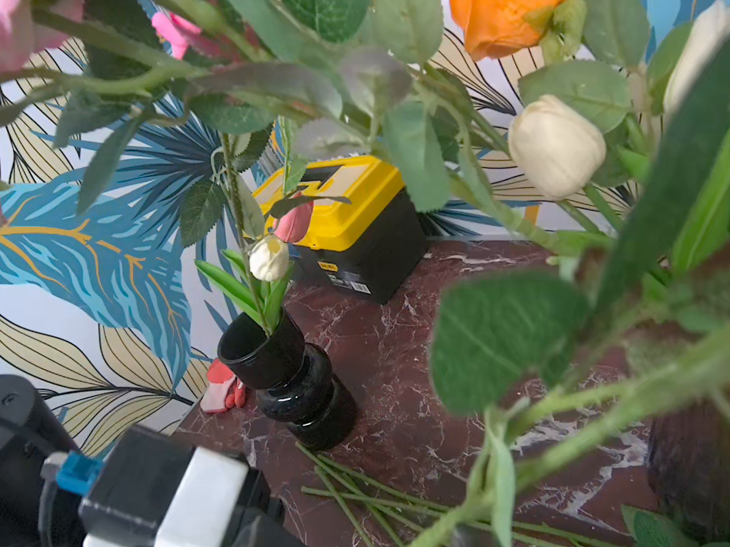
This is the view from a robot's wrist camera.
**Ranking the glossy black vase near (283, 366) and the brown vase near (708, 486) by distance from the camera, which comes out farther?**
the glossy black vase

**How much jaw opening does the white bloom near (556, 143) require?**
4.3 cm

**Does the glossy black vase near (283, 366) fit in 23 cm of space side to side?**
yes

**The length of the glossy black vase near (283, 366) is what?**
20.0 cm

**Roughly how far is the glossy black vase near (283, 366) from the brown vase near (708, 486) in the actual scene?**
38.0 cm

